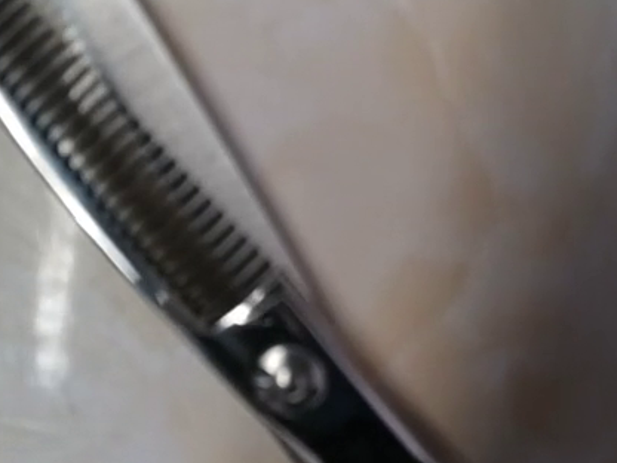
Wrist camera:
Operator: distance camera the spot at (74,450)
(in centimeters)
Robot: about 9.4 centimetres
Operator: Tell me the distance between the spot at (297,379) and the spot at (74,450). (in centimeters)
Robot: about 3.3 centimetres
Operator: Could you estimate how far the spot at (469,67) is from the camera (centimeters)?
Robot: about 8.0 centimetres
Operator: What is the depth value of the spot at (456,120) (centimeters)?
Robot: about 8.1 centimetres
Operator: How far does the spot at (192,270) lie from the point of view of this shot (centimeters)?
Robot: about 8.0 centimetres
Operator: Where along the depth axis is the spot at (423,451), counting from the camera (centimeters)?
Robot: about 8.9 centimetres
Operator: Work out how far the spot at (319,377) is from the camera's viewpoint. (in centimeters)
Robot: about 8.4 centimetres
